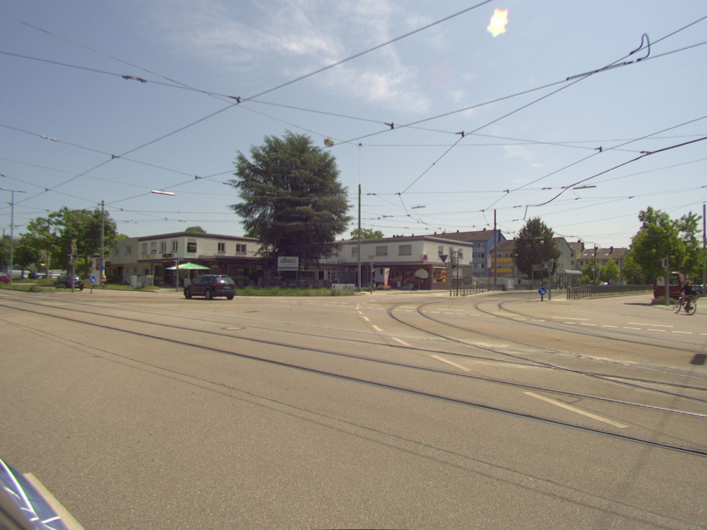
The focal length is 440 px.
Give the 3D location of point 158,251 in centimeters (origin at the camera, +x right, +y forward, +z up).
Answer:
(-2688, 6140, 176)

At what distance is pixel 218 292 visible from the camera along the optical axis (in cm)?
2799

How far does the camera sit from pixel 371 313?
19.6 metres

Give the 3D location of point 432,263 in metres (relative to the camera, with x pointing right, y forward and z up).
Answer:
(10.80, 59.81, 0.18)

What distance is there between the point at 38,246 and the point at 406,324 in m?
73.2

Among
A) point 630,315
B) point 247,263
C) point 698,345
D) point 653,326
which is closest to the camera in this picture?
point 698,345

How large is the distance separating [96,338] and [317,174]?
44.3m

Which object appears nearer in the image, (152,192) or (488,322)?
(488,322)

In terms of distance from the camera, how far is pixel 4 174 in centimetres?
1901

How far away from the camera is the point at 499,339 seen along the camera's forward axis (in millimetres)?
11163

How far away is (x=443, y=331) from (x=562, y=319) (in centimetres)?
801

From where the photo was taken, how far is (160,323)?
1391cm

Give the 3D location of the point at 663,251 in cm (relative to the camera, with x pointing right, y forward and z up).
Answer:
(2410, 3368, 104)

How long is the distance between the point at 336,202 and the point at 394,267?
16837 mm

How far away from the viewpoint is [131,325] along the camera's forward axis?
13.2m

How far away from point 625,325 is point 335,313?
1097 cm

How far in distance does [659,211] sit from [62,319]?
128 feet

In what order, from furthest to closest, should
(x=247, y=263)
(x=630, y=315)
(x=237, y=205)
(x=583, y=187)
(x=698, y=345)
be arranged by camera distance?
(x=247, y=263) > (x=237, y=205) > (x=583, y=187) > (x=630, y=315) > (x=698, y=345)

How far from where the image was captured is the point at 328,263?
6527cm

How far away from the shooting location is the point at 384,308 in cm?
2360

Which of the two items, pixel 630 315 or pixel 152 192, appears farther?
pixel 152 192

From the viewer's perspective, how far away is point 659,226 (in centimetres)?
3396

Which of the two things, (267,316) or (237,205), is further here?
(237,205)
